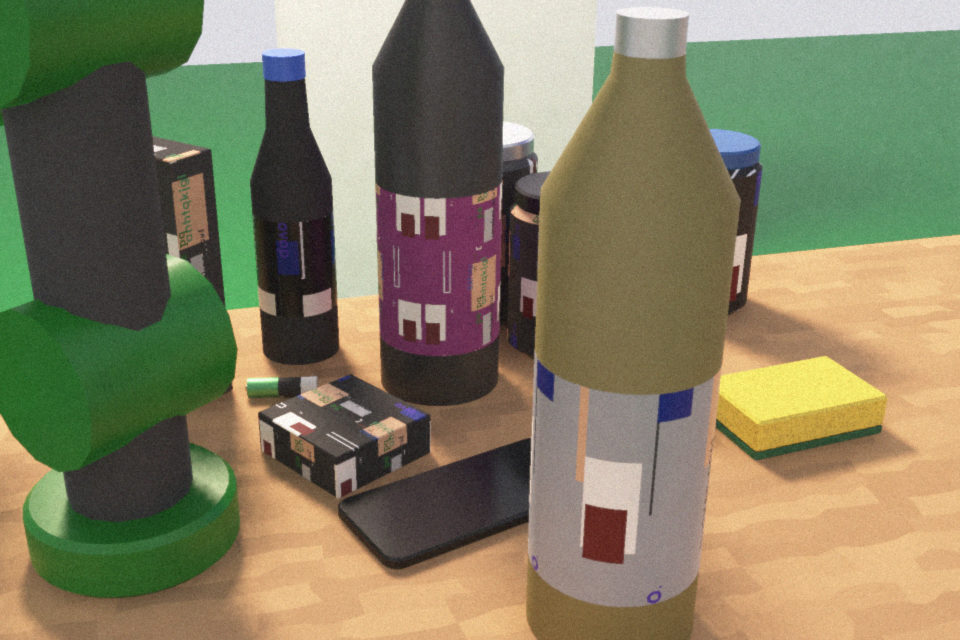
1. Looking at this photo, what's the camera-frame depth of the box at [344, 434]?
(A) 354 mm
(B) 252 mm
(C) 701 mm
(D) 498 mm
(C)
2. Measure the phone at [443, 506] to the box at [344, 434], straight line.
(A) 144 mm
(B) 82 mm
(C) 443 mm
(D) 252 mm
(B)
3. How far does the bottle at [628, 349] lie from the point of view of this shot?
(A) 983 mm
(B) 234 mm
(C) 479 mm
(C)
